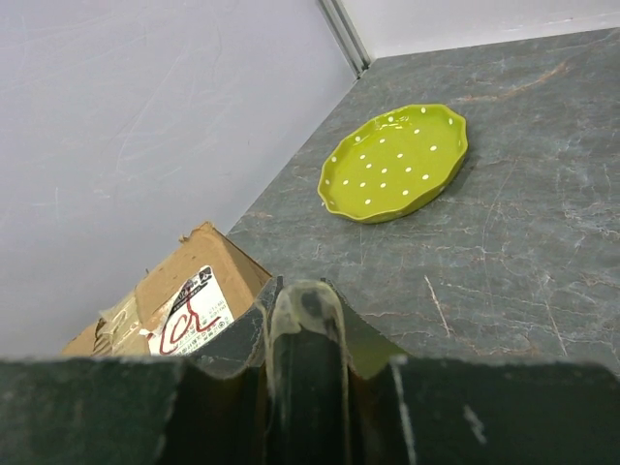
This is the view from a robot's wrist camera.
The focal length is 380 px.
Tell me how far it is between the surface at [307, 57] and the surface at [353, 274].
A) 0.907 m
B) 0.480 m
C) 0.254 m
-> B
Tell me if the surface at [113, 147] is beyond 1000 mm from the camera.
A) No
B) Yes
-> A
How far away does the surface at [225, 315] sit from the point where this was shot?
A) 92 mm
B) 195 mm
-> B
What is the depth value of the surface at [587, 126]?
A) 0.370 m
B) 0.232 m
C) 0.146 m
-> A
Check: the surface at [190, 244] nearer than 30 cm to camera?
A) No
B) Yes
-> B
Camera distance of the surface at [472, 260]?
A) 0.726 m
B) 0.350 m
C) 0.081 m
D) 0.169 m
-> B
